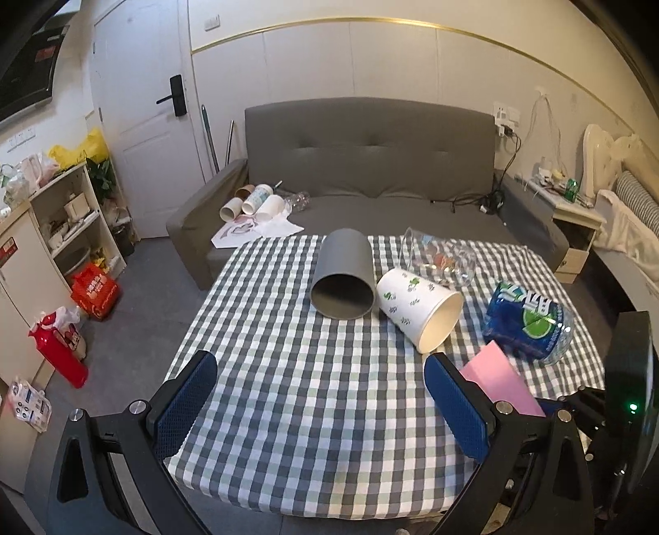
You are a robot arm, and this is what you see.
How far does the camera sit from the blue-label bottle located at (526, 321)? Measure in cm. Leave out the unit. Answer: 19.9
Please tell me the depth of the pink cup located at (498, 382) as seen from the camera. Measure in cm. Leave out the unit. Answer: 15.8
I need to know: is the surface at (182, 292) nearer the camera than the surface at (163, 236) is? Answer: yes
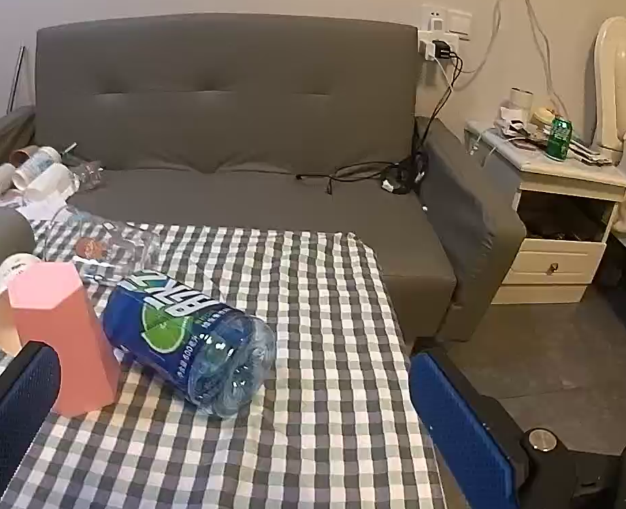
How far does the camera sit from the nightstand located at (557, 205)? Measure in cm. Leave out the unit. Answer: 118.2
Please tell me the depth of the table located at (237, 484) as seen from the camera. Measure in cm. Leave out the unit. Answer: 22.5
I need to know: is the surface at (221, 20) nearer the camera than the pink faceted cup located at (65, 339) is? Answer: no
